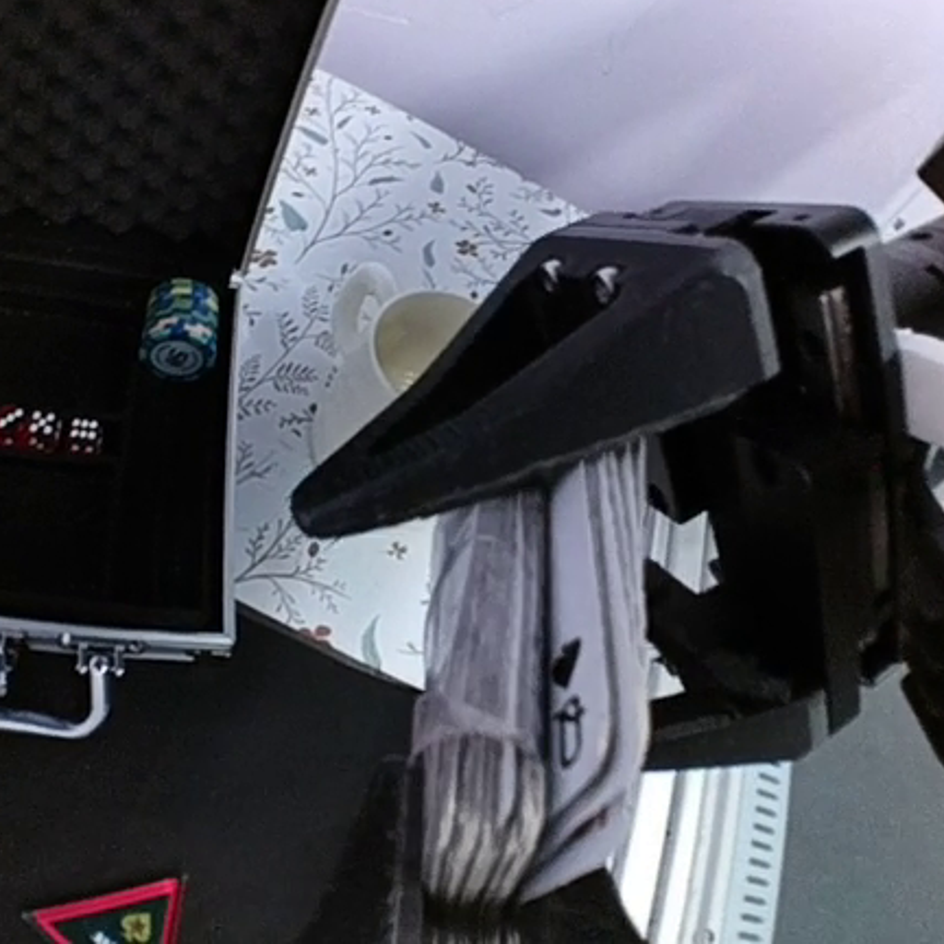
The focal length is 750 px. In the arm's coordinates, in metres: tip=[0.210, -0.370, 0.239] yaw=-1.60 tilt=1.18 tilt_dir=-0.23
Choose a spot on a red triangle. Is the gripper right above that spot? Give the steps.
Red triangle: at (160, 905)
Where the gripper would land: (470, 787)
Error right in the image ~ -0.026 m
Error up in the image ~ -0.022 m
Image right, in the arm's axes = (cos(yaw), sin(yaw)) = (cos(-1.60), sin(-1.60)) = (-0.029, -1.000)
Image up, in the arm's axes = (-sin(yaw), cos(yaw)) = (1.000, -0.029)
Move = error right * image right + error up * image up = -0.026 * (-0.029, -1.000) + (-0.022) * (1.000, -0.029) = (-0.021, 0.027) m
New position = tip + move = (0.210, -0.370) + (-0.021, 0.027) = (0.189, -0.343) m
Distance to move = sqrt((-0.021)**2 + 0.027**2) = 0.034 m
Lined up (within 0.02 m)? 0.034 >= 0.02, so no
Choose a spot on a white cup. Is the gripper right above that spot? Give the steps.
White cup: at (390, 333)
Where the gripper would land: (470, 787)
Error right in the image ~ 0.029 m, ignoring height (the point only appears left of the landing spot because of the viewpoint)
Error up in the image ~ 0.244 m
Image right, in the arm's axes = (cos(yaw), sin(yaw)) = (cos(-1.60), sin(-1.60)) = (-0.029, -1.000)
Image up, in the arm's axes = (-sin(yaw), cos(yaw)) = (1.000, -0.029)
Move = error right * image right + error up * image up = 0.029 * (-0.029, -1.000) + 0.244 * (1.000, -0.029) = (0.243, -0.036) m
New position = tip + move = (0.210, -0.370) + (0.243, -0.036) = (0.453, -0.406) m
Distance to move = sqrt(0.243**2 + (-0.036)**2) = 0.246 m
Lined up (within 0.02 m)? 0.246 >= 0.02, so no
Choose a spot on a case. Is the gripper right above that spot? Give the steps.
Case: at (92, 60)
Where the gripper would land: (470, 787)
Error right in the image ~ -0.147 m
Error up in the image ~ 0.275 m
Image right, in the arm's axes = (cos(yaw), sin(yaw)) = (cos(-1.60), sin(-1.60)) = (-0.029, -1.000)
Image up, in the arm's axes = (-sin(yaw), cos(yaw)) = (1.000, -0.029)
Move = error right * image right + error up * image up = -0.147 * (-0.029, -1.000) + 0.275 * (1.000, -0.029) = (0.279, 0.139) m
New position = tip + move = (0.210, -0.370) + (0.279, 0.139) = (0.489, -0.231) m
Distance to move = sqrt(0.279**2 + 0.139**2) = 0.312 m
Lined up (within 0.02 m)? 0.312 >= 0.02, so no
